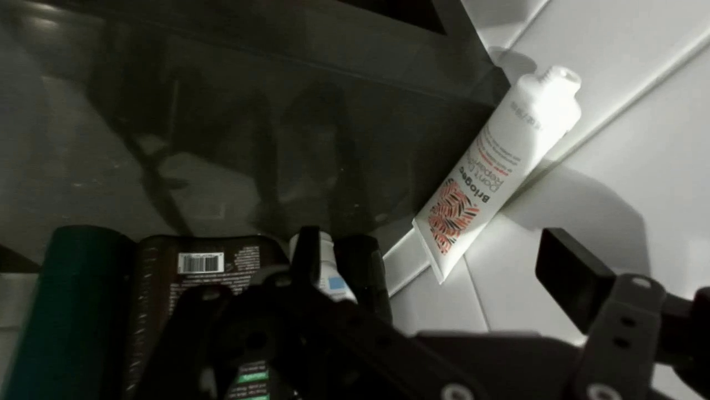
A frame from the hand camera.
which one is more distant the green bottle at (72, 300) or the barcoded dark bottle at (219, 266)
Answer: the barcoded dark bottle
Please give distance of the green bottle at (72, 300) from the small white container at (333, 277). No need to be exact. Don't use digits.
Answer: thirteen centimetres
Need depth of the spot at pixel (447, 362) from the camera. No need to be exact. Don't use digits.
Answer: eight centimetres
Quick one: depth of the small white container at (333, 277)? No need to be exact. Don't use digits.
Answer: twenty-four centimetres
